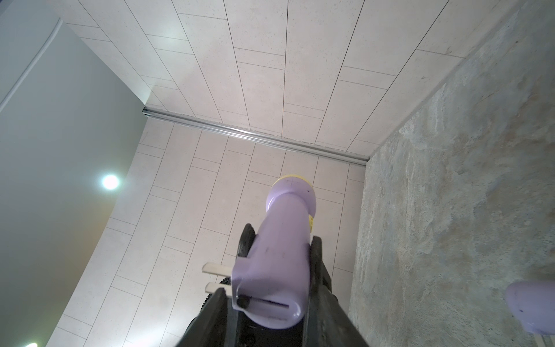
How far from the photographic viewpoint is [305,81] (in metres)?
0.515

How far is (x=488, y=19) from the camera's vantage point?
0.303 m

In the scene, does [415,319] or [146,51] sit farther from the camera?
[146,51]

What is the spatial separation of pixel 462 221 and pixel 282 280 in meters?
0.325

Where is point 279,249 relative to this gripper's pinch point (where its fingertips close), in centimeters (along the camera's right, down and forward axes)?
(0.6, -1.6, 1.4)

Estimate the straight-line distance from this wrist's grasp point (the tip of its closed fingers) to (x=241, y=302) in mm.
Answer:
16

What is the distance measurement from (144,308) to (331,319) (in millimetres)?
832

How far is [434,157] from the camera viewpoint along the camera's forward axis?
36.0 centimetres

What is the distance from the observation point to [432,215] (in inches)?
13.17

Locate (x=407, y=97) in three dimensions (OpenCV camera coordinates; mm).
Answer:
(334, -195, 468)

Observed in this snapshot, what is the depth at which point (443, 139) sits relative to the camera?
1.145 ft

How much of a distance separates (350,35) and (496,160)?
12.14 inches

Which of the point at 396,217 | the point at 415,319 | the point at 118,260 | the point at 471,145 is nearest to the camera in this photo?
the point at 471,145

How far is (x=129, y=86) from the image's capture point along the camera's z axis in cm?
75.1

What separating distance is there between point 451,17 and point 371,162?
1.294 ft

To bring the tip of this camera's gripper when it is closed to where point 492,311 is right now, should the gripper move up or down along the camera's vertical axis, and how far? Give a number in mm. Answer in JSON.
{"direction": "down", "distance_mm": 80}

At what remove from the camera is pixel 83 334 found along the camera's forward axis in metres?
0.662

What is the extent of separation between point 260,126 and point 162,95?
15.47 inches

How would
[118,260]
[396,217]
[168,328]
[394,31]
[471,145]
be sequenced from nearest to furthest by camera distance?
[471,145]
[394,31]
[396,217]
[168,328]
[118,260]

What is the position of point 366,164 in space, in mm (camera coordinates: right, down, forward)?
(375, -69, 748)

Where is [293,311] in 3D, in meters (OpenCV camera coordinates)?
(0.012, 0.059, 0.096)

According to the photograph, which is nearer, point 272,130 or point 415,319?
point 415,319

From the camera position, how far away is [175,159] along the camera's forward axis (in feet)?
2.698

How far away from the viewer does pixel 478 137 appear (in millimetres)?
280

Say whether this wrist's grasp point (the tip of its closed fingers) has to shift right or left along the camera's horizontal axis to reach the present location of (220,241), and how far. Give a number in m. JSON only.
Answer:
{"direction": "left", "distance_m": 0.181}

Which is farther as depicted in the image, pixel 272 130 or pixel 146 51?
pixel 272 130

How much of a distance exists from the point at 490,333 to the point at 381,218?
0.305 metres
